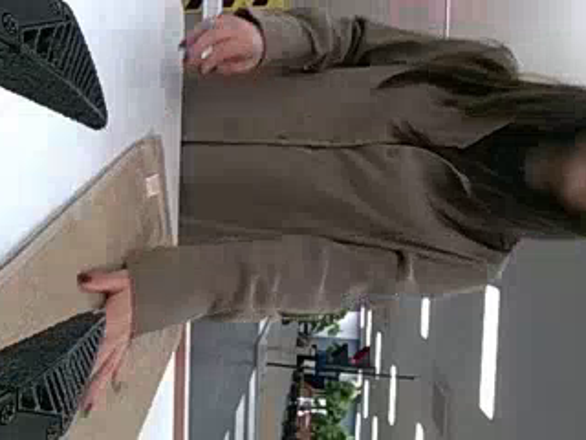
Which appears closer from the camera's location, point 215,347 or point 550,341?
point 550,341

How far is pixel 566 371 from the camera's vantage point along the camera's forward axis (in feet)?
9.148

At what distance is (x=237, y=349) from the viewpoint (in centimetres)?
504.5

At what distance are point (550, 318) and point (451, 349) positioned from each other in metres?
2.275

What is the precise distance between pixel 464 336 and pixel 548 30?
350.1 cm

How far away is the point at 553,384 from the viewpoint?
2.911 m

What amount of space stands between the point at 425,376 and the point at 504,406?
2488 millimetres

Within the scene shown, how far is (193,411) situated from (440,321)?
361.7 centimetres

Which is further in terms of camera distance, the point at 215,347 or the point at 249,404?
the point at 249,404

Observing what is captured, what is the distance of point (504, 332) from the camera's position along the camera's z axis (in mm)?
3669

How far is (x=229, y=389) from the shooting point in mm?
4709

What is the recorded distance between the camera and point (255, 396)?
5917 mm

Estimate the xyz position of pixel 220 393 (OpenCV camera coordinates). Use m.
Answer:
(-0.796, 1.893, 4.277)

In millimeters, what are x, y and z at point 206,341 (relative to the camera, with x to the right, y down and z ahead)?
(-836, 1164, 3733)

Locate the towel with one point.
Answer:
(46, 275)

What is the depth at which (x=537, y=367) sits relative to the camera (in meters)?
3.134

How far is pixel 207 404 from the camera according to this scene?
150.38 inches
